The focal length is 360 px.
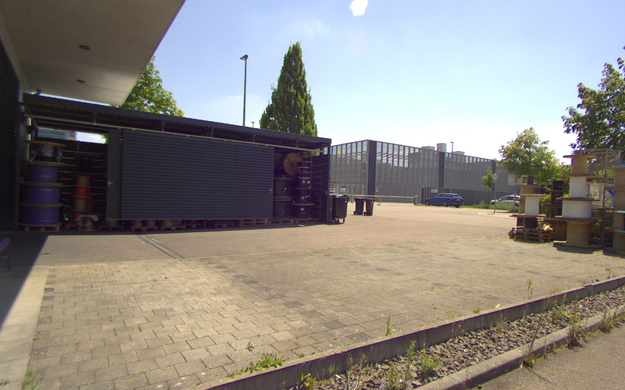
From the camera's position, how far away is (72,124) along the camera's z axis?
44.3ft

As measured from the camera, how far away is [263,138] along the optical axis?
15954mm

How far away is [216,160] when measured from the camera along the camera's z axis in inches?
500

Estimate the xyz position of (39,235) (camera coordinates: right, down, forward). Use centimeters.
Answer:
(-694, 98, 892)

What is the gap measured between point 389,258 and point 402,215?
12.5 metres

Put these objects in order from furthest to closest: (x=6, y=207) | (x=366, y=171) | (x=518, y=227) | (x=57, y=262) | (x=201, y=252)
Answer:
(x=366, y=171), (x=518, y=227), (x=6, y=207), (x=201, y=252), (x=57, y=262)

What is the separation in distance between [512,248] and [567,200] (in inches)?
120

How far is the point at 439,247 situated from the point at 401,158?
170 ft

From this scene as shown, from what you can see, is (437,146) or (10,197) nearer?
(10,197)

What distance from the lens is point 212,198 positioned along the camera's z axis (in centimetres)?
1274

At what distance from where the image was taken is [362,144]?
54.8 meters

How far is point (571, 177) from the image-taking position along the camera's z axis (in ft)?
35.8

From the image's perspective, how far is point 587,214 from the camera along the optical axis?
35.9 ft

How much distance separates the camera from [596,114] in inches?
798

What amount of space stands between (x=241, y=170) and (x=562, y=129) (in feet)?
67.8

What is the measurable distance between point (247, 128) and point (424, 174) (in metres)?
53.4

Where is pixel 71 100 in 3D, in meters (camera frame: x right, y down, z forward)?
(-7.00, -2.64, 10.28)

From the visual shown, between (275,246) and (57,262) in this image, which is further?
(275,246)

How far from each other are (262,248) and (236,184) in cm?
576

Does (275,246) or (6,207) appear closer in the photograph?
(275,246)

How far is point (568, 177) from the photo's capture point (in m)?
11.0

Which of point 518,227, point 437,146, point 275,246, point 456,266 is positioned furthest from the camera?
point 437,146

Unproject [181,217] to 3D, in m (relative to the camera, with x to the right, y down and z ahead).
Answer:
(-4.85, 0.82, 13.21)
